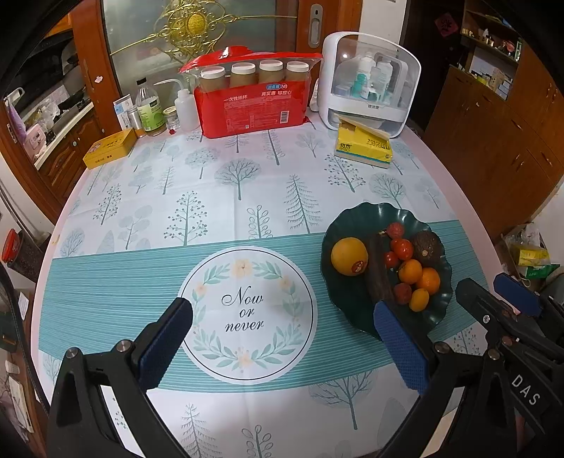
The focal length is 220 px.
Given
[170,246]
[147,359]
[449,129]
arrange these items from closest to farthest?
[147,359], [170,246], [449,129]

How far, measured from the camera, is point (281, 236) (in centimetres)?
34.5

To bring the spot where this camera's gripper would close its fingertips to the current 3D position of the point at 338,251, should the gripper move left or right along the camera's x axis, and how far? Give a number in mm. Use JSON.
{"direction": "right", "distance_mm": 77}

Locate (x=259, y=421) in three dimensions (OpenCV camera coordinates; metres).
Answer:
(-0.026, 0.227, 0.199)

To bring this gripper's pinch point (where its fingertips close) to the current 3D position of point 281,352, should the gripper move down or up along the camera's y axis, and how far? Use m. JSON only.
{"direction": "down", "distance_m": 0.111}

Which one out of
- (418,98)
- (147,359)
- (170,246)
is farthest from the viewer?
(418,98)

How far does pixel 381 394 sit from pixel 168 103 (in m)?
0.830

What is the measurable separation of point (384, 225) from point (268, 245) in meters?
0.204

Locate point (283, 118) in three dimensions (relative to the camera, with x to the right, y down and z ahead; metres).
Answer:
(0.007, -0.312, 0.503)

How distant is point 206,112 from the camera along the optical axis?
0.420m

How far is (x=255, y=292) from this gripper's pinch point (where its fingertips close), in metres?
0.173

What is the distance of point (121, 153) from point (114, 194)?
0.173m

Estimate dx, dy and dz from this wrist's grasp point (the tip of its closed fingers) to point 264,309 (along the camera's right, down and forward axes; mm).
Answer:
(-21, 60, 152)

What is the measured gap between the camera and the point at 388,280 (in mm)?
271

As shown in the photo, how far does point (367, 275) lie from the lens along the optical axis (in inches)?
11.10

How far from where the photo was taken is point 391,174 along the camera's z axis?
1.454 ft

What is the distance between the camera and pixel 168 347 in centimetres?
7.9

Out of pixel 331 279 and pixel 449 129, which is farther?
pixel 449 129

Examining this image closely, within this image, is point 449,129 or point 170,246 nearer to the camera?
point 170,246

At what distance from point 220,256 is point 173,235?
100 mm

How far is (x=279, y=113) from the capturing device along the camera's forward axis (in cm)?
48.3

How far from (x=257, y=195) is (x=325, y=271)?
192mm

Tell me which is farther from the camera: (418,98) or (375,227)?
(418,98)

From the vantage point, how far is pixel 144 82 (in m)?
0.392

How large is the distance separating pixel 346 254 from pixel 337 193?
0.164 metres

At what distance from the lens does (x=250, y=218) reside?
1.191ft

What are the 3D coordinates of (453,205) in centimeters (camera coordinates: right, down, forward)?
(42.6, -8.1, 40.4)
